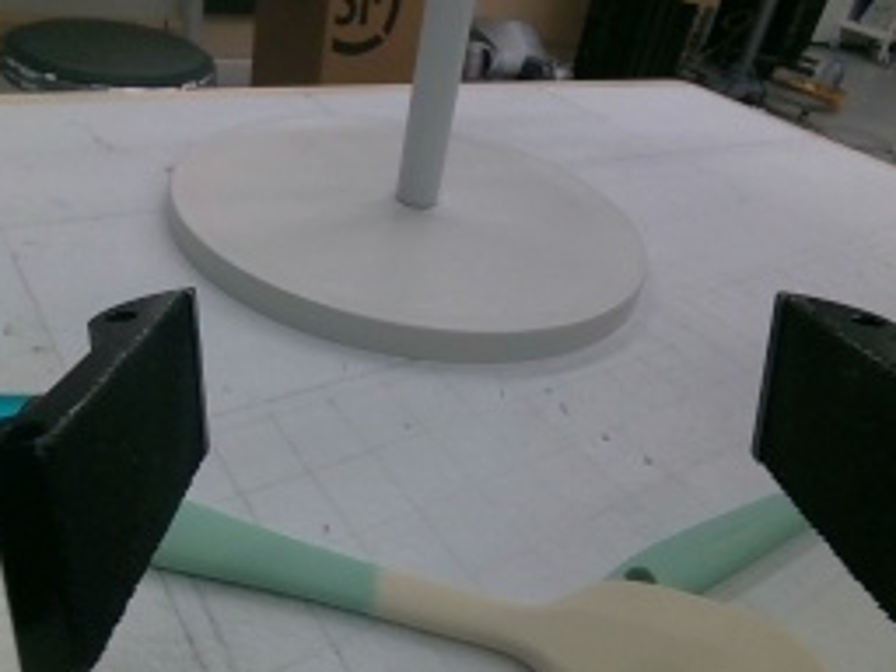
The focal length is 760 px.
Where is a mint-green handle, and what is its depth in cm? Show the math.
Position in the image: (712, 551)
Edges: (700, 527), (723, 578)
Span in pixels = √((723 - 700)² + (578 - 527)²) = 56 px
True span ≈ 1.4 cm
Distance = focal length · true span / span in pixels = 760 · 1.4 / 56 = 19.0 cm
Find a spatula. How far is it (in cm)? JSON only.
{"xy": [642, 652], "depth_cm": 16.7}
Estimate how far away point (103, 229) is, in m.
0.29
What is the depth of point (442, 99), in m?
0.31
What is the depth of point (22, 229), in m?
0.28
